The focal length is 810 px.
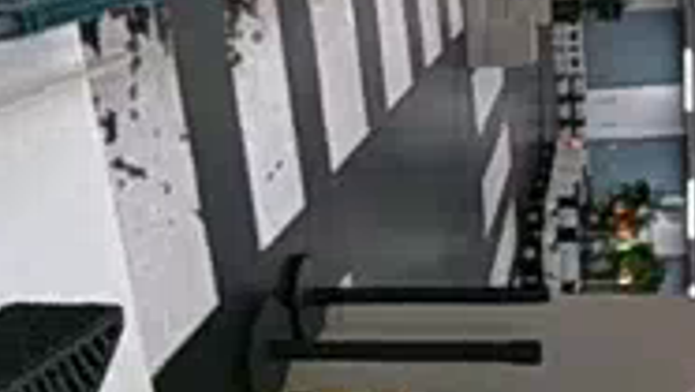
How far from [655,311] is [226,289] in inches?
61.32

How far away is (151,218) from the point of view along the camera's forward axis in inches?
81.84

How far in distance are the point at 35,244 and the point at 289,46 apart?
2.426m

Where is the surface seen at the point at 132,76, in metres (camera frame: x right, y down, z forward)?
(-0.514, -0.292, 1.986)

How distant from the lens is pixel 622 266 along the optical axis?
10376 millimetres

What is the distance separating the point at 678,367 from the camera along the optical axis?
8.537 feet

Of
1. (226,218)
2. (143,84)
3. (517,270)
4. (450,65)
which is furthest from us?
(517,270)

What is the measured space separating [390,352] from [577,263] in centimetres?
767.7

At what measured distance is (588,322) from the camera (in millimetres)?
2963

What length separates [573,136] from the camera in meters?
13.887

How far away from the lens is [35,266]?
563mm

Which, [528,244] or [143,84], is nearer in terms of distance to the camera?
[143,84]

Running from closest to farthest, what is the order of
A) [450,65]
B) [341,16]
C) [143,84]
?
[143,84] < [341,16] < [450,65]

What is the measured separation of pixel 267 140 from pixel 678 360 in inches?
60.37

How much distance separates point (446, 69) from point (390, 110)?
5.007 ft

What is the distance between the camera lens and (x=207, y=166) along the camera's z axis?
235.1 centimetres

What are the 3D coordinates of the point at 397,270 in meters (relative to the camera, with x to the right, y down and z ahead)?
(0.274, 0.383, 4.325)

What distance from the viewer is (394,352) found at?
252.1cm

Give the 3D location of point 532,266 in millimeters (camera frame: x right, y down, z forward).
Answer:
(2134, 805, 9323)

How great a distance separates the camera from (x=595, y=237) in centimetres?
1058.1

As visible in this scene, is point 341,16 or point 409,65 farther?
point 409,65

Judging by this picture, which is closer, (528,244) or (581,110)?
(528,244)

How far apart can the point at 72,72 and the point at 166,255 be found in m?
1.614
